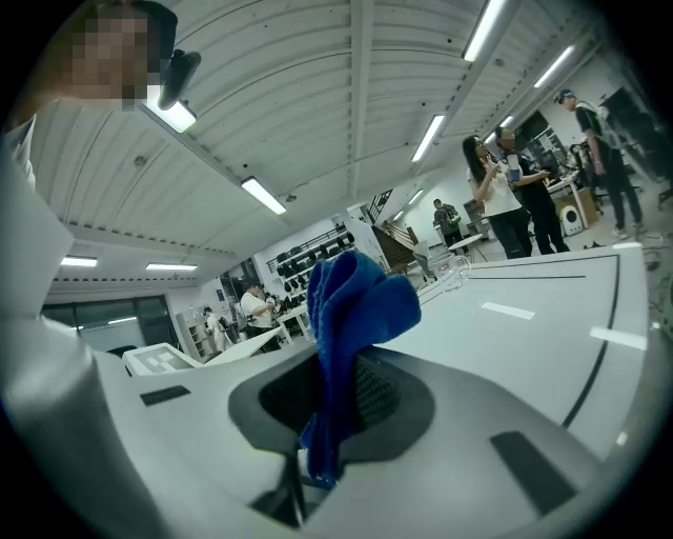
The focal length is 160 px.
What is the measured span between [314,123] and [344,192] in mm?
2218

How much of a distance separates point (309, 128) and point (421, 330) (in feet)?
7.898

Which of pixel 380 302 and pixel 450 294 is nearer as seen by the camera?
pixel 380 302

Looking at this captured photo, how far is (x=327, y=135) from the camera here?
6.212 feet

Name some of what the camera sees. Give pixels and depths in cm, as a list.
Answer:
- blue cloth (353, 305): 9.4 cm

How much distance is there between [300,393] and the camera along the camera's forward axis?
82 mm

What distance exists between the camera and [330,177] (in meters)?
2.948

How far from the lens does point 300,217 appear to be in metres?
4.059

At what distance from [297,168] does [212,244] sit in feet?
8.379

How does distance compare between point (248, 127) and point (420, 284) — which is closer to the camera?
point (248, 127)

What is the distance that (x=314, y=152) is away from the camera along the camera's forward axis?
2.130 metres

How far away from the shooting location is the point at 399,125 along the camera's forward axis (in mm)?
2088

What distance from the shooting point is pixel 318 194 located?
3.361m

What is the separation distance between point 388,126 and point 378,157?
74.0 cm

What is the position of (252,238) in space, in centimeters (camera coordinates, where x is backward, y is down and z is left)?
(-379.5, -69.6, 218.2)

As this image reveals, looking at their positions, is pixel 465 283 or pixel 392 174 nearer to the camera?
pixel 465 283

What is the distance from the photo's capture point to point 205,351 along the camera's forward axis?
10.810 ft

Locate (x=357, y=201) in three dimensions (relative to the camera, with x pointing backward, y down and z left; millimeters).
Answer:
(-3974, -1672, -521)
